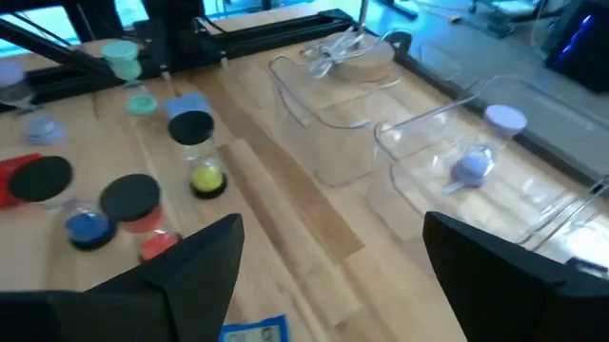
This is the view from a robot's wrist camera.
Q: How far ahead along the tool axis is the top cap at (504, 118) from the TCP (m)?
A: Roughly 0.251 m
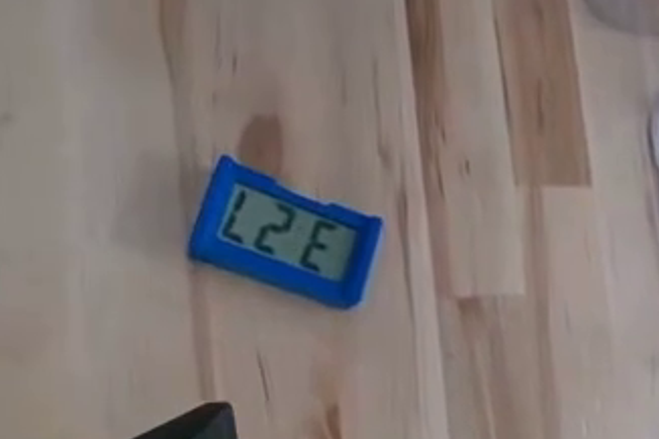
Q: How far ahead along the tool axis is the small blue clock at (277, 237) from the TCP (m)?
A: Roughly 0.130 m
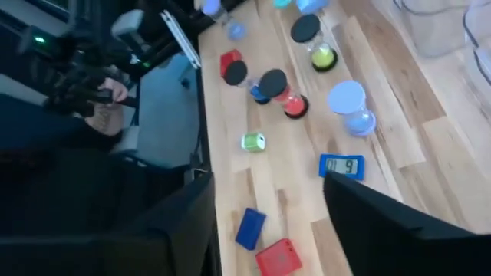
Q: How far ahead along the tool axis is the blue timer at (347, 165) from the TCP (m)?
A: Roughly 0.231 m
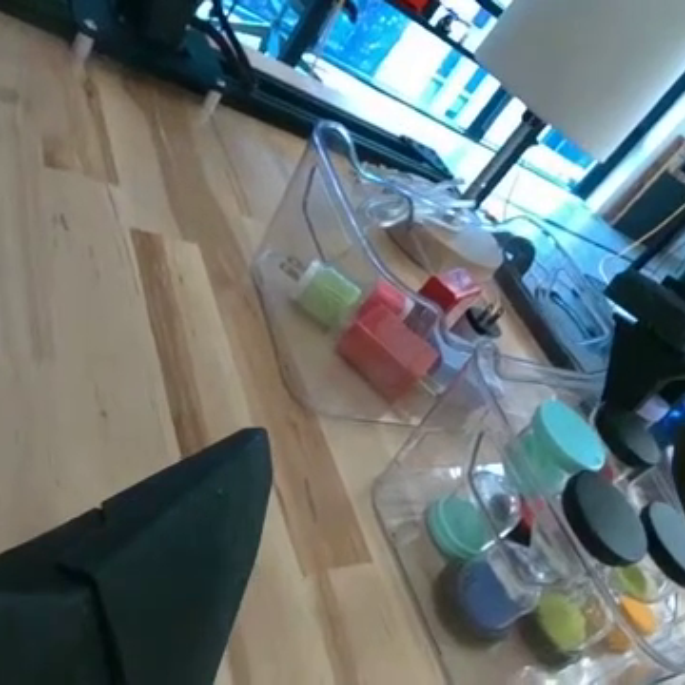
Q: How far ahead along the tool axis is the teal cap at (573, 446) from the TCP (m)?
A: Roughly 0.173 m
